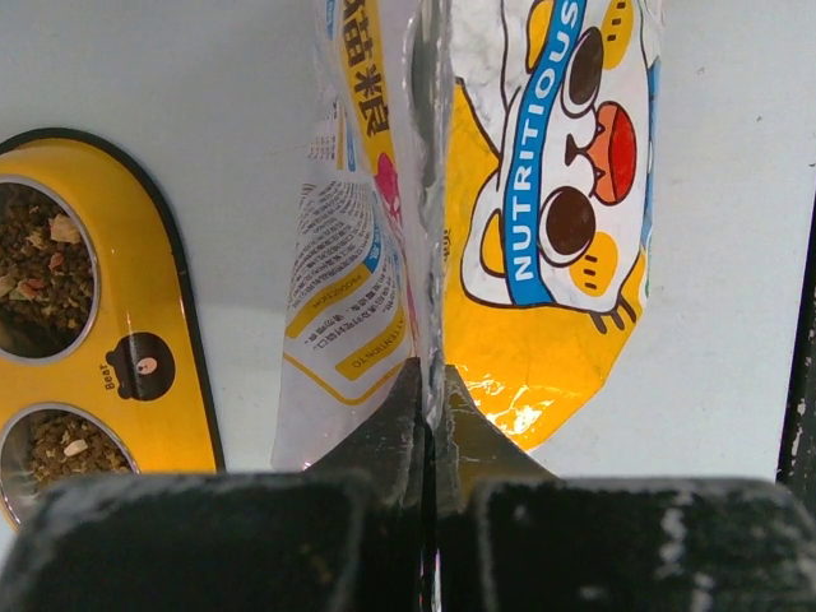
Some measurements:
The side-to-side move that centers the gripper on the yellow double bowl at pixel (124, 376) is 228 millimeters to the left.
